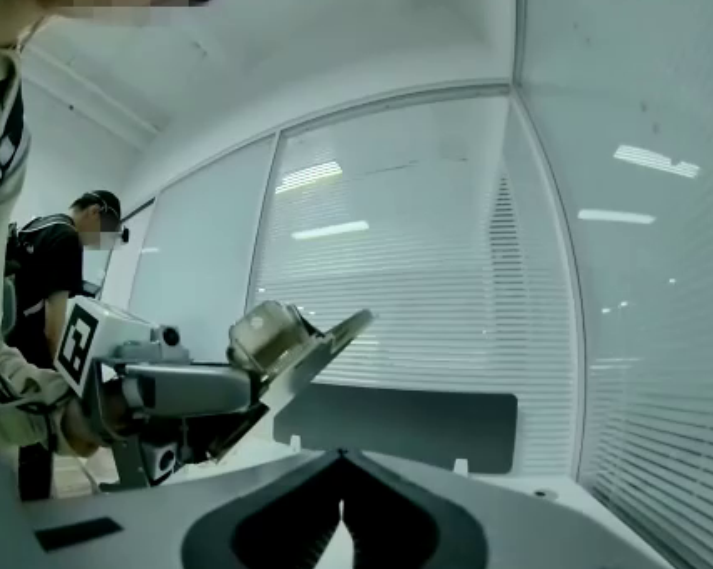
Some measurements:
Depth order question: does the spot at pixel (169, 246) come after the spot at pixel (566, 224) going away from the camera?

yes

Need depth of the spot at pixel (384, 389) from the camera. [inches]

26.3 inches

Please tell me the depth of the spot at pixel (144, 199) as seen from the camera. [inches]

63.1 inches

If I'm looking through this camera, how far away is the spot at pixel (132, 202), in inches?

66.5 inches

I want to know how far the spot at pixel (331, 282) is from the camera. [inches]

33.3 inches

